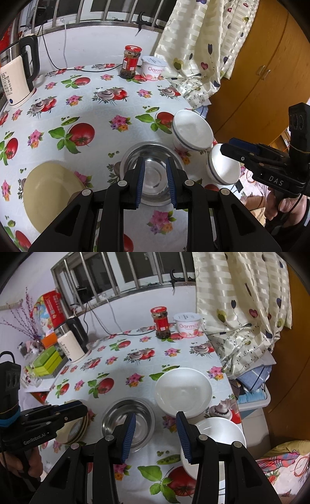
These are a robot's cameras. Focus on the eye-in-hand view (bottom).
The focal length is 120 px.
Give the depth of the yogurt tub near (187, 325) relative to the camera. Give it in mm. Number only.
411
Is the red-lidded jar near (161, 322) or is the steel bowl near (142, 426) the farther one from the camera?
red-lidded jar
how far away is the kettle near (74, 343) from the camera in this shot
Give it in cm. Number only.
47.6
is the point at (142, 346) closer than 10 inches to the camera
no
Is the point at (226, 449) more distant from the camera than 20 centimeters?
no
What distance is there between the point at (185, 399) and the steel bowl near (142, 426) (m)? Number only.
0.113
